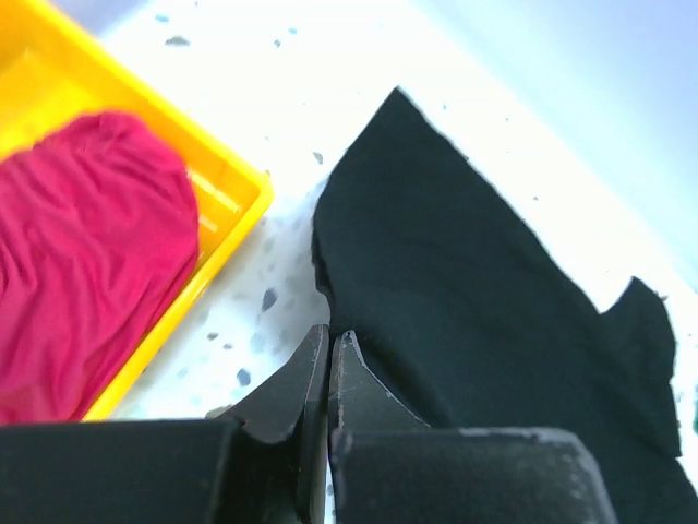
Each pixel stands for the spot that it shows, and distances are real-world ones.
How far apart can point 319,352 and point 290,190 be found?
1.088ft

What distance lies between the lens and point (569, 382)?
52.2 cm

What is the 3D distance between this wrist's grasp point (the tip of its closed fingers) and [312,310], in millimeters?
271

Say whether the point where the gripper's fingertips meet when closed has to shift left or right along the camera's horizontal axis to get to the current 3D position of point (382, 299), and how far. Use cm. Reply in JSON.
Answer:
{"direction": "right", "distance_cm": 3.4}

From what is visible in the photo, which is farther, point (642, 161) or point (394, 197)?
point (642, 161)

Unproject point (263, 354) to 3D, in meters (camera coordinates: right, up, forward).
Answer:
(-0.085, -0.081, 0.389)

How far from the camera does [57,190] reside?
0.288 meters

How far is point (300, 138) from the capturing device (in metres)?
0.442

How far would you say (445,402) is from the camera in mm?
419

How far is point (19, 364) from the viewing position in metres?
0.268

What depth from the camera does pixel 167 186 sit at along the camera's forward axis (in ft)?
1.044

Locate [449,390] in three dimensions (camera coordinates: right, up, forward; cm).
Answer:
(9.5, -12.7, 43.2)

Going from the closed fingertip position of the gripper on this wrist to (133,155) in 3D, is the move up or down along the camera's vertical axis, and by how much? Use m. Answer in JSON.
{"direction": "up", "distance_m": 0.105}

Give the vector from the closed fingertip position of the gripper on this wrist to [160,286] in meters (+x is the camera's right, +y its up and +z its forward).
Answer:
(-0.135, 0.009, 0.162)

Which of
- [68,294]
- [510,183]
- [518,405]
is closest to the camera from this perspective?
[68,294]

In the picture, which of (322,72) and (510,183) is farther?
(510,183)

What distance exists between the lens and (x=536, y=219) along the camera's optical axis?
0.562 meters

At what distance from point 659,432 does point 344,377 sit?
63.4 centimetres

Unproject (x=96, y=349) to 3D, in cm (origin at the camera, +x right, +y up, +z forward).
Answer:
(-17.5, -5.7, 28.3)

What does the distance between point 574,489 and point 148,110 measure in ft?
1.272

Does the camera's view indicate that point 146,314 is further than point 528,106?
No

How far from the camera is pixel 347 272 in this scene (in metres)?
0.404

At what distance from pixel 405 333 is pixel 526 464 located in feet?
1.275

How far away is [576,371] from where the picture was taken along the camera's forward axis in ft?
1.735

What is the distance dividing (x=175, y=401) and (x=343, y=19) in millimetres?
445

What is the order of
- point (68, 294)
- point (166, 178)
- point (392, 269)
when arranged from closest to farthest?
point (68, 294), point (166, 178), point (392, 269)

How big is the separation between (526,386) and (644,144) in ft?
1.170
